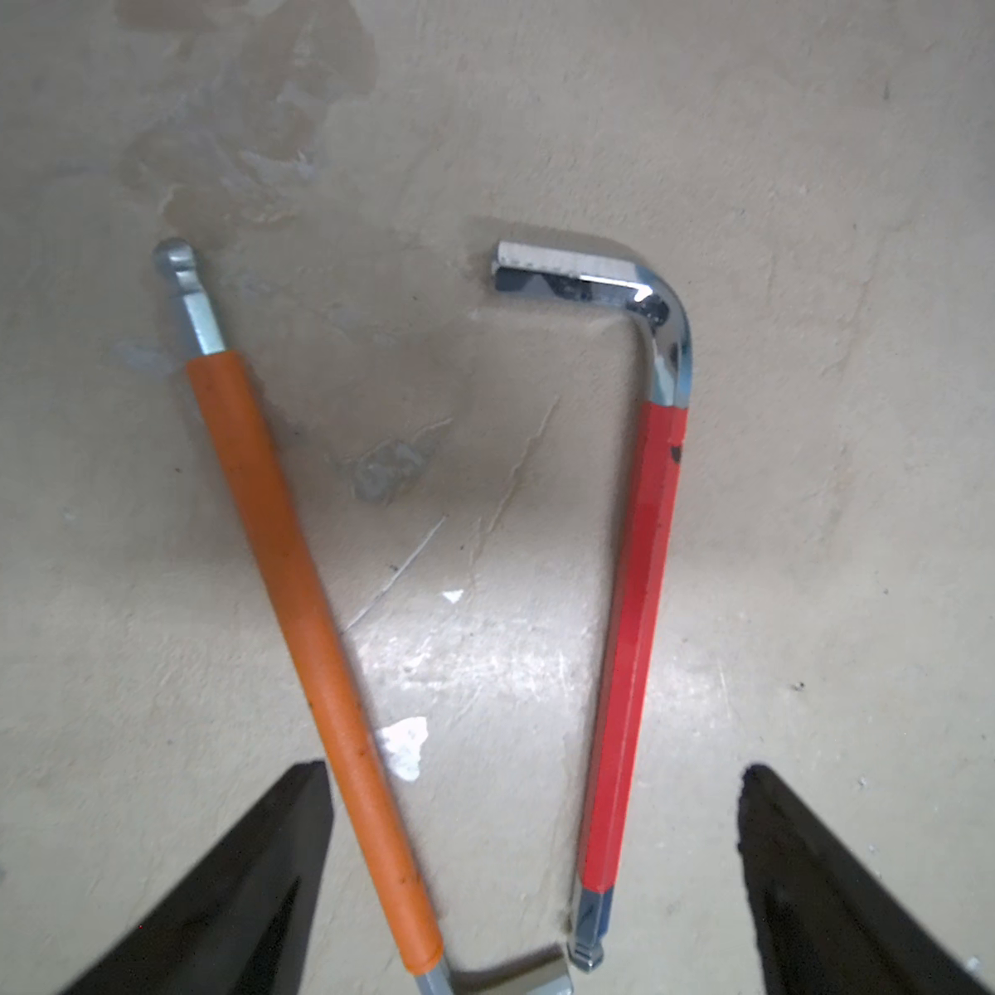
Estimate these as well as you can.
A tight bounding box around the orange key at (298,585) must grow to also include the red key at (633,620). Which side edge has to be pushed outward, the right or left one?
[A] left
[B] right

B

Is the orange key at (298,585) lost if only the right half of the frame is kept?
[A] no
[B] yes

B

